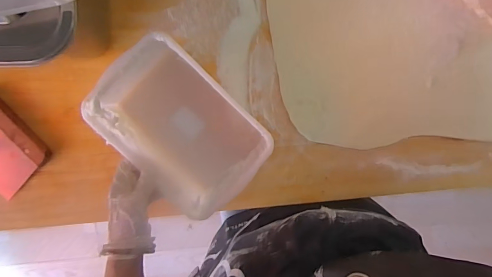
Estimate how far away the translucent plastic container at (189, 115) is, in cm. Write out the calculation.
Edges: (113, 62), (244, 189)
Actual span ≈ 25.9 cm
Apparent span = √((244 − 113)² + (189 − 62)²) = 182 px
Focal length ≈ 340 px
Distance from the camera = focal length × actual span ÷ apparent span = 340 × 25.9 ÷ 182 = 48.4 cm
